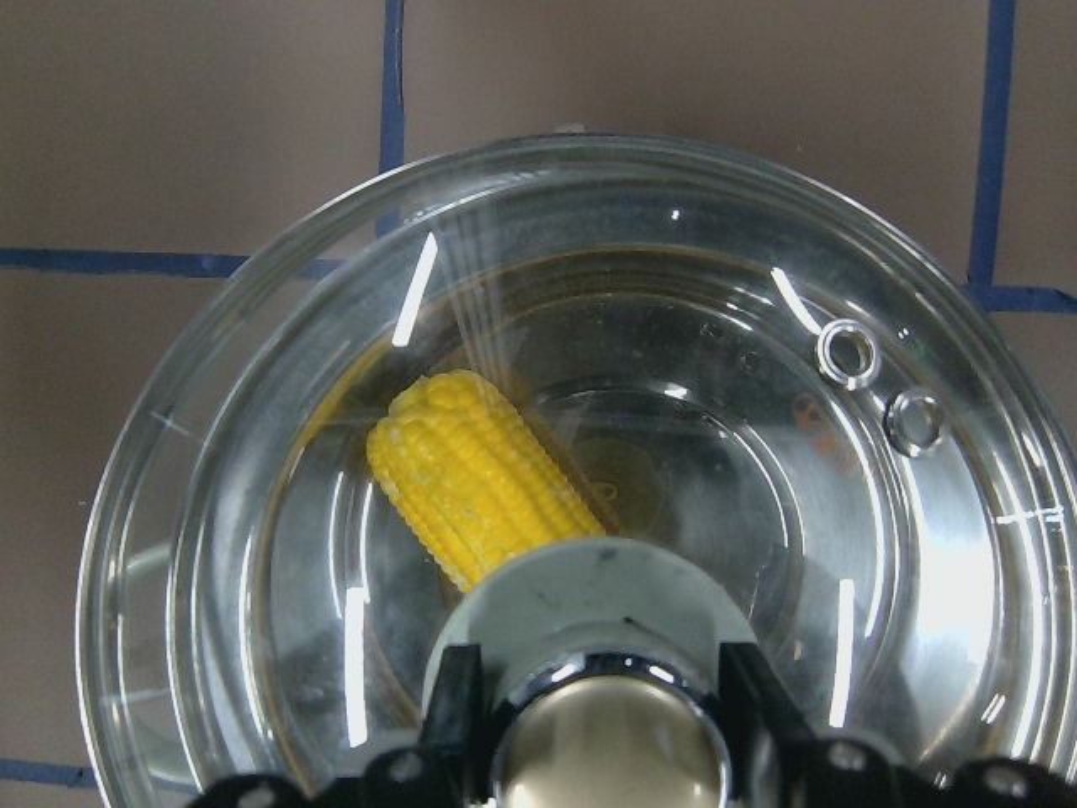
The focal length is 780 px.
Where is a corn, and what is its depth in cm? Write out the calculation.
Location: (455, 455)
Edge pixels: (412, 530), (535, 438)
Size in the image = √((535 − 412)² + (530 − 438)²) = 154 px
Physical size ≈ 4.8 cm
Distance from the camera = focal length × physical size / size in the image = 780 × 4.8 / 154 = 24.3 cm
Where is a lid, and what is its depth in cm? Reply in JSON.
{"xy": [786, 408], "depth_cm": 24.8}
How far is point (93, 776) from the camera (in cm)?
35.6
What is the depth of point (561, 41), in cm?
31.4
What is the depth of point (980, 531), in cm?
21.0
